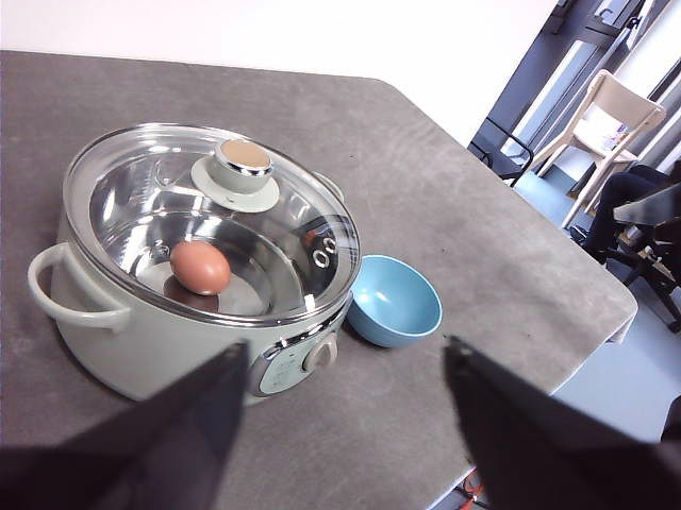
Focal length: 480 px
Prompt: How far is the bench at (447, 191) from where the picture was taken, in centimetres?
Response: 91.7 centimetres

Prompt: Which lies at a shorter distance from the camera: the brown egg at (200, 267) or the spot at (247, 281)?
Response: The brown egg at (200, 267)

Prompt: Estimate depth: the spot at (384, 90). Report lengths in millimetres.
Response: 1196 millimetres

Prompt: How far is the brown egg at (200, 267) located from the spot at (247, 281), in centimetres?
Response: 9.6 centimetres

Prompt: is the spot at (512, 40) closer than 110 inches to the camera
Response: Yes

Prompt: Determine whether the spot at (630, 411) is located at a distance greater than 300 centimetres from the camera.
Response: No

